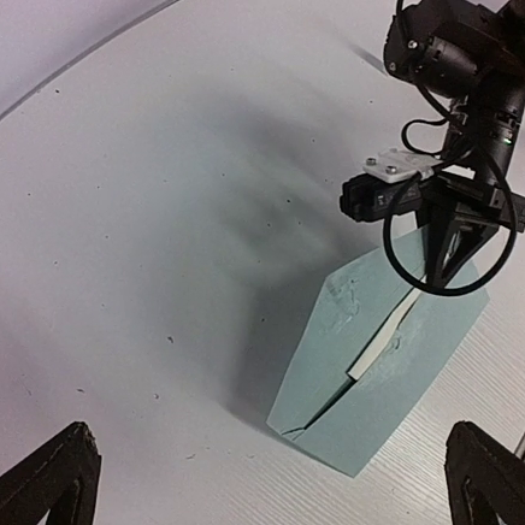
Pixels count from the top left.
<question>In which horizontal direction in the image should the gripper be moved to increase its clearance from the pale strip at (383, 338)? Answer in JSON.</question>
<answer>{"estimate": "left"}</answer>
<question>As seen in the frame, on which horizontal side of the envelope at (407, 381) are the fingertips? Answer in JSON.</question>
<answer>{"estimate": "left"}</answer>
